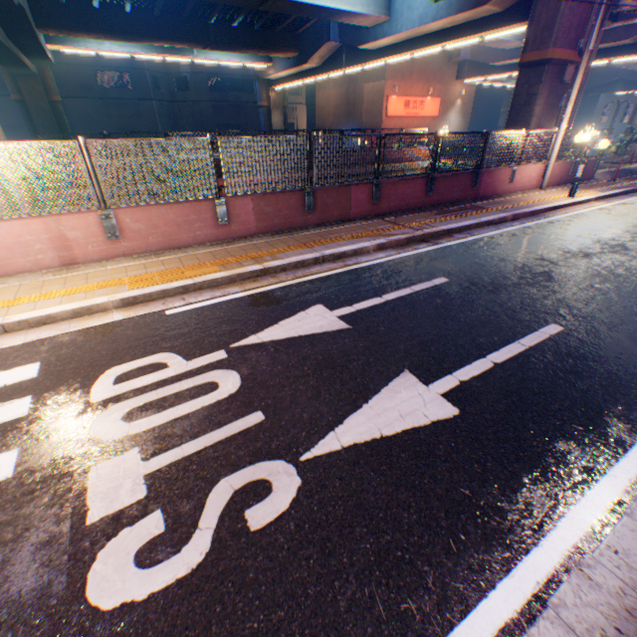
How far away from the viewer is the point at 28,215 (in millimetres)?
5746

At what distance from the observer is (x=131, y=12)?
815 inches

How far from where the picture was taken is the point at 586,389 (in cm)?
366

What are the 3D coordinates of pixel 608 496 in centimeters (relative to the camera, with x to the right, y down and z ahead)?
(237, 145, 260)

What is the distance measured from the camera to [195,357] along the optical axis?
4250mm

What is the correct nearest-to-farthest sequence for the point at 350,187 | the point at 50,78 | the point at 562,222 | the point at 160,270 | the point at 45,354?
the point at 45,354, the point at 160,270, the point at 350,187, the point at 562,222, the point at 50,78

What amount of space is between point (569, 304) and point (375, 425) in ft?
14.7

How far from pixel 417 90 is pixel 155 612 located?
37689mm

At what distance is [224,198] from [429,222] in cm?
580

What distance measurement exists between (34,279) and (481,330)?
7.98 meters

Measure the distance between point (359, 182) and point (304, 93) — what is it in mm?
49274

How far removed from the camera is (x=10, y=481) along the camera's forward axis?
2770mm

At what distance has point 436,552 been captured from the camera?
227cm

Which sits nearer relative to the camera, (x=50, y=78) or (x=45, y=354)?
(x=45, y=354)

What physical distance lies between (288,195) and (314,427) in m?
6.65

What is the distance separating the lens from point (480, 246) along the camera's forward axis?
8125 millimetres

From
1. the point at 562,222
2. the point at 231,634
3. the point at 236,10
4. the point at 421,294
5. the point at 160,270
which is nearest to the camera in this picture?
the point at 231,634

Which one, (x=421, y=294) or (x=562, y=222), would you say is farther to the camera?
(x=562, y=222)

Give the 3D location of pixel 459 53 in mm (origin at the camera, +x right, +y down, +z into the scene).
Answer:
(12962, -24412, 29312)

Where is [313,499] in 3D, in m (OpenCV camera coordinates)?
(-0.04, 1.48, 2.61)

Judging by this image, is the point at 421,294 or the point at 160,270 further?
the point at 160,270

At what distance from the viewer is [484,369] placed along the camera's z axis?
398 centimetres

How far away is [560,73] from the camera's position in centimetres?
1372
